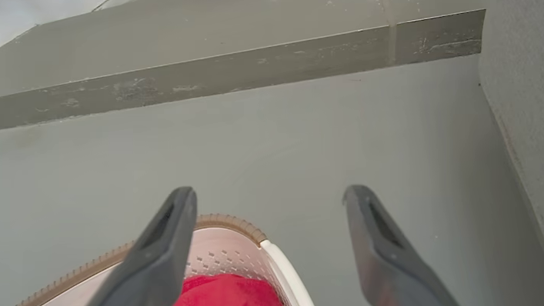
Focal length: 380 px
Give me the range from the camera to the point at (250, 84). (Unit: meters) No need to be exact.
0.61 meters from the camera.

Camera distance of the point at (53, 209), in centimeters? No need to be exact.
About 56 centimeters.

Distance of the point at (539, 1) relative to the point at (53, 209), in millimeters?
Just about 622 millimeters.

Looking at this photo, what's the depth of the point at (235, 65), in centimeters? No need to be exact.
58 centimeters from the camera.

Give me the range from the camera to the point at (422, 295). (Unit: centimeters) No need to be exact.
About 7 centimeters.

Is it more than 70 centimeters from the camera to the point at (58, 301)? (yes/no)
No.

